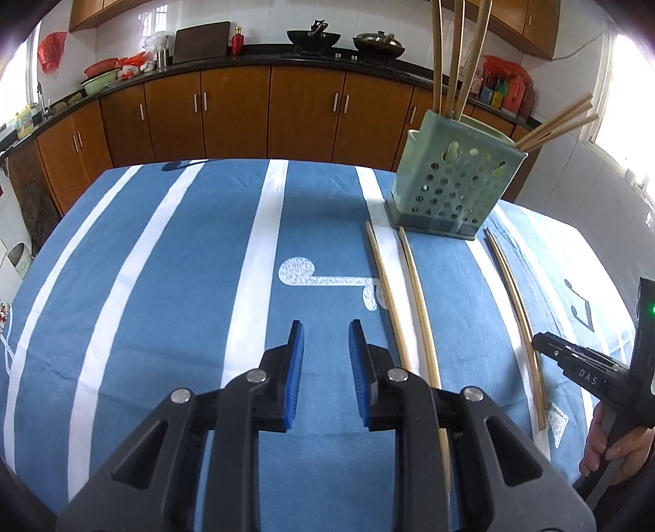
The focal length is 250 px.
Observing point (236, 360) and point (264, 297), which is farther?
point (264, 297)

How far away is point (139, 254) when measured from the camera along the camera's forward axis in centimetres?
20.0

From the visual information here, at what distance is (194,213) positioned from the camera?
9.79 inches

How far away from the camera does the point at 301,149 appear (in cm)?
129.0

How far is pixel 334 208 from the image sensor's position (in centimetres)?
28.5

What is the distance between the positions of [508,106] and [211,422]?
2.102 metres

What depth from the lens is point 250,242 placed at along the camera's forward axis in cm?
23.1

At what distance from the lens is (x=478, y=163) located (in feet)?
0.673

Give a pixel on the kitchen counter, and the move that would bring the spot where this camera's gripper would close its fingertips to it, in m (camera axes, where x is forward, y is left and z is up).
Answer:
[245, 61], offset (0.734, 0.394, 1.034)

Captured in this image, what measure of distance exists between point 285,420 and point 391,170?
1540 millimetres

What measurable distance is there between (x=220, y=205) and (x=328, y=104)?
3.722ft

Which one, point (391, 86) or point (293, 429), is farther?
point (391, 86)

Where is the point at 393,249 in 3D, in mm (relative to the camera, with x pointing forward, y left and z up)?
(253, -68, 18)

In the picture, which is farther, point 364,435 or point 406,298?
point 406,298

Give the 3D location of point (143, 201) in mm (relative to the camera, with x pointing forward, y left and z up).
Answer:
(253, 237, 84)

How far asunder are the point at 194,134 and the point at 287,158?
0.571 metres

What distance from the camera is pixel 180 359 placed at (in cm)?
14.8

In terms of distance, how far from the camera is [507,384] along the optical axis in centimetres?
16.3
